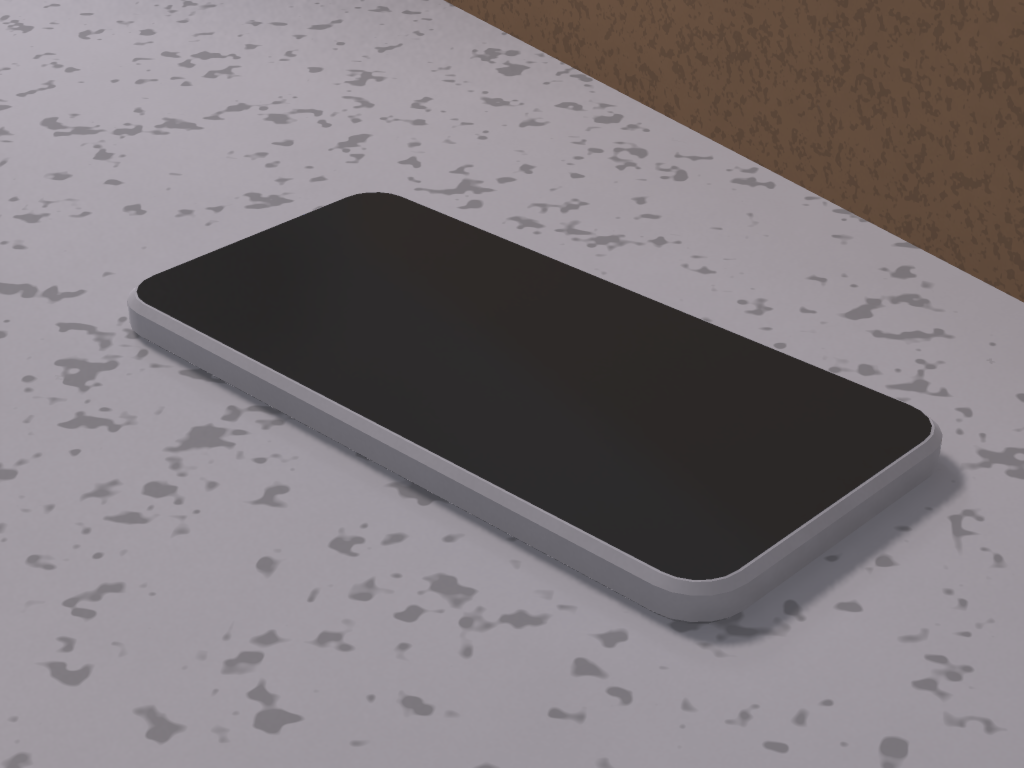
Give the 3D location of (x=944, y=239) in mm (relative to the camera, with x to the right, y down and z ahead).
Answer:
(92, -31, 402)

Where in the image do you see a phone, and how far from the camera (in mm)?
[546, 399], 337 mm

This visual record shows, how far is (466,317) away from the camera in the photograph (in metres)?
0.364

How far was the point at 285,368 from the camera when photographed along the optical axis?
34.7 centimetres

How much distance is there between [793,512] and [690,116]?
0.601ft

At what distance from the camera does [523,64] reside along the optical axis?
0.508 m

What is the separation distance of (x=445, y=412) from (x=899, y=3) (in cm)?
13.9

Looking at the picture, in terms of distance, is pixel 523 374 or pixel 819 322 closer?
pixel 523 374

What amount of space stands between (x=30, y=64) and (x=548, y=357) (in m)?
0.224

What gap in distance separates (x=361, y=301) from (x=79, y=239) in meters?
0.080

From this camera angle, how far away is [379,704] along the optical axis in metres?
0.277

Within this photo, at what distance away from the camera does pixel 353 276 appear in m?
0.379

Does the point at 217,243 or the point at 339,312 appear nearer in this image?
the point at 339,312

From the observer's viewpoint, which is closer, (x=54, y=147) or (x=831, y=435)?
(x=831, y=435)

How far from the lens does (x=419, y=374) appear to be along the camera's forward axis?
345 mm

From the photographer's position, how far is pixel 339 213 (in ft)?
1.331

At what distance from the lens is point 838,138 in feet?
1.385

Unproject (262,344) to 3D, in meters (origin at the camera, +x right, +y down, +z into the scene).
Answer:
(-0.047, -0.007, 0.355)
